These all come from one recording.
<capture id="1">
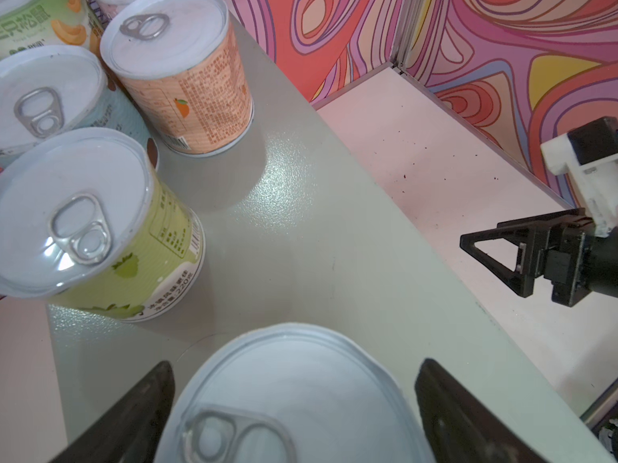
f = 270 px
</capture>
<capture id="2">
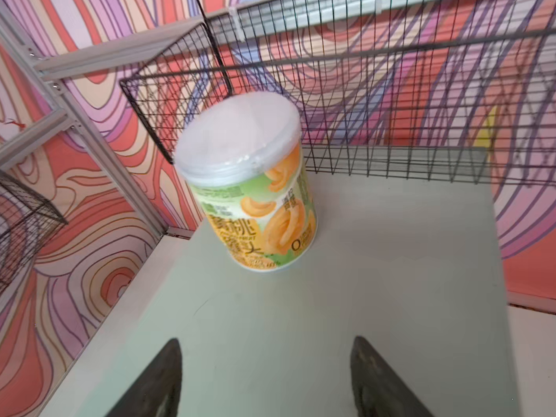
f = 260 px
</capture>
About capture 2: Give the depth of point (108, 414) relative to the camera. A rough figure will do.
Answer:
6 cm
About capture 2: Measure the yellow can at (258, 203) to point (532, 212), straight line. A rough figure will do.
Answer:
43 cm
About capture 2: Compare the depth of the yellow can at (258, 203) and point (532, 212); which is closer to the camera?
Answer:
the yellow can at (258, 203)
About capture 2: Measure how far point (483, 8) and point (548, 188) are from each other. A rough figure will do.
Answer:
23 cm
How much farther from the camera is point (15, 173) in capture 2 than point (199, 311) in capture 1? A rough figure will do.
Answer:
34 cm
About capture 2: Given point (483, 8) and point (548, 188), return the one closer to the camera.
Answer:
point (483, 8)
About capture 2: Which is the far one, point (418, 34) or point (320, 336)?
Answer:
point (418, 34)
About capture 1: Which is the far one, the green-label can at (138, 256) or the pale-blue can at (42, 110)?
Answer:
the pale-blue can
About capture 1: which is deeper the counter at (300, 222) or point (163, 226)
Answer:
the counter at (300, 222)
